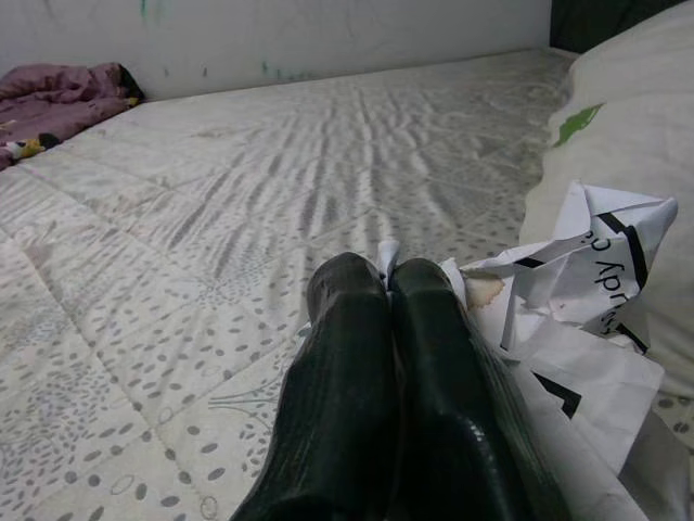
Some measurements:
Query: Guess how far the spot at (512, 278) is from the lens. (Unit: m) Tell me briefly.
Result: The spot at (512, 278) sits 0.106m from the camera.
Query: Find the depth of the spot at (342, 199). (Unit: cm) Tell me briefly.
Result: The spot at (342, 199) appears at a camera distance of 51.1cm.
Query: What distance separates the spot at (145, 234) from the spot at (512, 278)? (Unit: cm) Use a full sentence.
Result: The actual distance between the spot at (145, 234) and the spot at (512, 278) is close to 47.0cm.
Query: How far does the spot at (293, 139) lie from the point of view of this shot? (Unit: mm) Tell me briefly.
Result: The depth of the spot at (293, 139) is 764mm.
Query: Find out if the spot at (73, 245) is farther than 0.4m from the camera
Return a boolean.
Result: True
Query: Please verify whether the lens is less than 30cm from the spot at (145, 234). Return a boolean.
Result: False
